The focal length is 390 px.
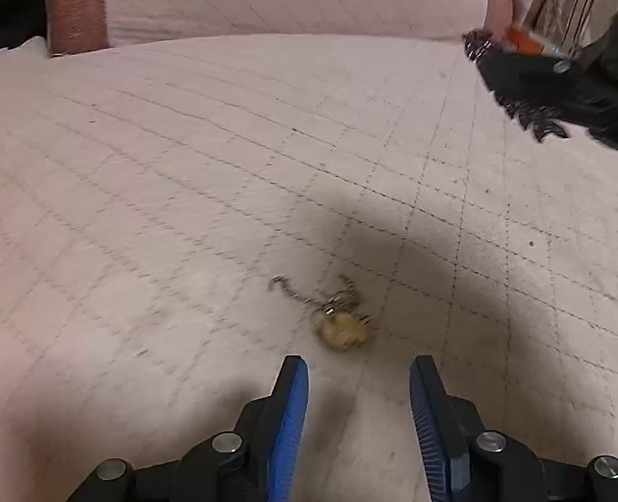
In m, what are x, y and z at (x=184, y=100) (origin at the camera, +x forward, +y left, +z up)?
(0.320, 0.113, 0.133)

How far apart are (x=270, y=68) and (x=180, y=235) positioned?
0.253m

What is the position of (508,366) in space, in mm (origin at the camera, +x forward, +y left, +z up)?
(178, -102, -60)

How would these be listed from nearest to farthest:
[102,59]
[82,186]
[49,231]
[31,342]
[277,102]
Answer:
[31,342] → [49,231] → [82,186] → [277,102] → [102,59]

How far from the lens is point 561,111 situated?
120 millimetres

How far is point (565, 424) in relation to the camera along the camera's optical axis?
6.06 inches

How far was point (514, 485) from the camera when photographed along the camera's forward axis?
5.5cm

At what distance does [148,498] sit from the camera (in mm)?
67

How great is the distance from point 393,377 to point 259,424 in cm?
9.7

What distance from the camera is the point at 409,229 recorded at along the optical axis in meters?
0.243

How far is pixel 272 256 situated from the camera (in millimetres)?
213

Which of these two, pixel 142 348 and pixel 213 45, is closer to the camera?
pixel 142 348

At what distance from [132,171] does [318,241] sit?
13.9 cm

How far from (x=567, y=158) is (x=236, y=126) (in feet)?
1.123

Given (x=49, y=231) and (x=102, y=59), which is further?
(x=102, y=59)

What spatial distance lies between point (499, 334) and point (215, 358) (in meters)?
0.147

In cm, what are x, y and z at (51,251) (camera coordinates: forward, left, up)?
(19.4, 15.1, 0.1)

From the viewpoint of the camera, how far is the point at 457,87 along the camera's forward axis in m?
0.423

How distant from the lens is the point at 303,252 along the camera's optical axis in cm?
21.8

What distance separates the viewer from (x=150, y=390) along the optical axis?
0.501 ft

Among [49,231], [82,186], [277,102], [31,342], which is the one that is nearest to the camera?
[31,342]
